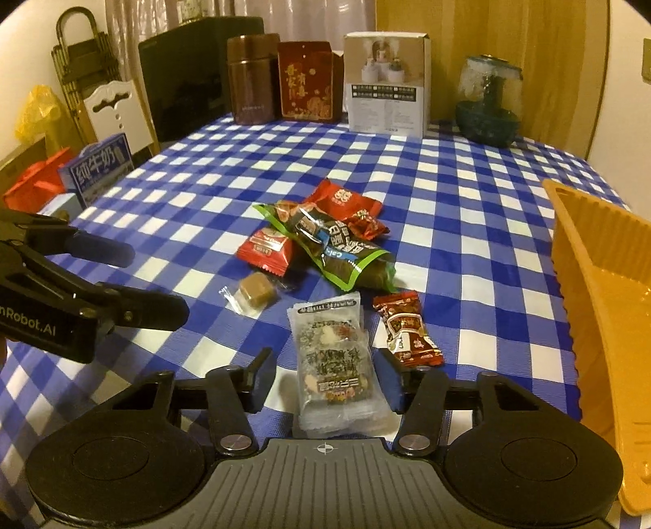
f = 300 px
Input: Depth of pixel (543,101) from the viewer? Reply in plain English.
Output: The camera is 422 millimeters from pixel (543,101).
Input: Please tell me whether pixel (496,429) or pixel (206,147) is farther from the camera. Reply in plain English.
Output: Pixel (206,147) is more distant.
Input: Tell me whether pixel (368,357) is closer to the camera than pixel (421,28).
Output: Yes.
